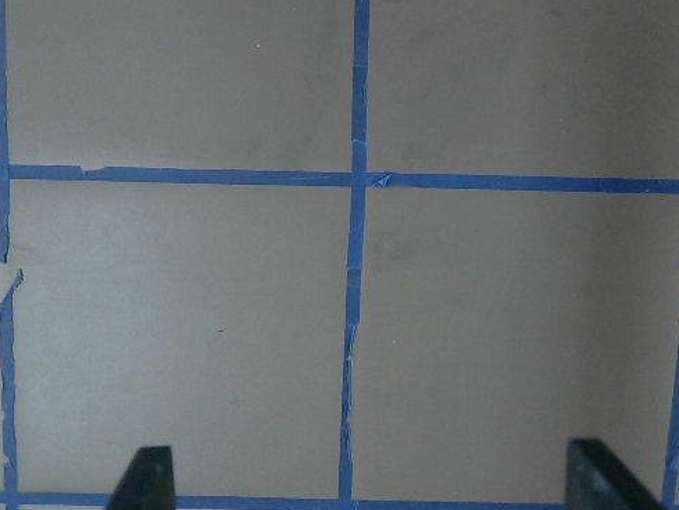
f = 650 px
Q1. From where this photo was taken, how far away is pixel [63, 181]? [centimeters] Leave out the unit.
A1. 43.6

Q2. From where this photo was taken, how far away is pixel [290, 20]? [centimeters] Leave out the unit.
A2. 42.2

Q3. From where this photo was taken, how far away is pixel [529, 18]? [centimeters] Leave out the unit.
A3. 42.8

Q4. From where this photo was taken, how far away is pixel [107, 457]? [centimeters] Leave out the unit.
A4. 47.2

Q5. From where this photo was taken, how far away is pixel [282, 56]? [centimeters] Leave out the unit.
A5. 42.6

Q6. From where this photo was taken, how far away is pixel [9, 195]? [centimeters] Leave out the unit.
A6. 43.6

